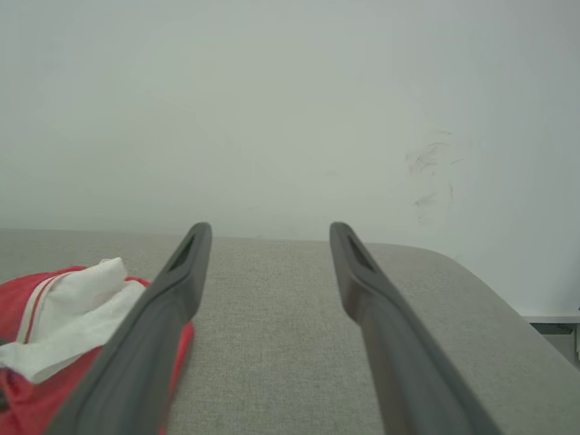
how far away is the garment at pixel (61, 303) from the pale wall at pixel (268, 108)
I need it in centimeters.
46.7 centimeters
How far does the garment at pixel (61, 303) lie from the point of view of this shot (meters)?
0.212 meters
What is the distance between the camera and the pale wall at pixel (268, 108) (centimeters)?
56.5 centimeters
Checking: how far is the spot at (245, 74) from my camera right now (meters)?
0.539 meters
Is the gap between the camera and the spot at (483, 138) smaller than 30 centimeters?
no
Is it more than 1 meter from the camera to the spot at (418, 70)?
no
